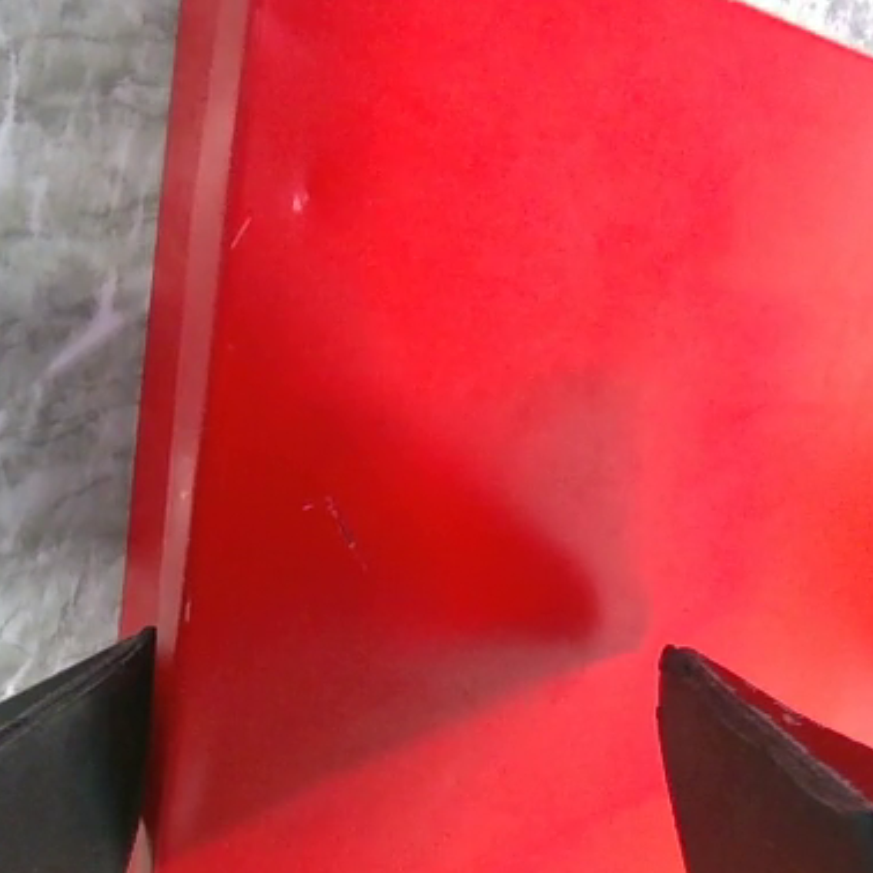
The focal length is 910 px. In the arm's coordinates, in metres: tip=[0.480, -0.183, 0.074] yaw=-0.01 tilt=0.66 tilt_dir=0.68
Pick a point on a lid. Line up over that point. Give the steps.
Lid: at (636, 386)
Going straight down, the gripper lands at: (411, 660)
Offset right in the picture: about 0.034 m
Offset up in the picture: about 0.043 m
Picture right, in the arm's axes = (cos(yaw), sin(yaw)) = (cos(-0.01), sin(-0.01)) = (1.000, -0.010)
Picture up, in the arm's axes = (-sin(yaw), cos(yaw)) = (0.010, 1.000)
Move = offset right * picture right + offset up * picture up = 0.034 * (1.000, -0.010) + 0.043 * (0.010, 1.000) = (0.034, 0.043) m
New position = tip + move = (0.480, -0.183) + (0.034, 0.043) = (0.514, -0.140) m
Distance to move = sqrt(0.034^2 + 0.043^2) = 0.055 m
Lined up before moving (within 0.02 m)? 0.055 >= 0.02, so no
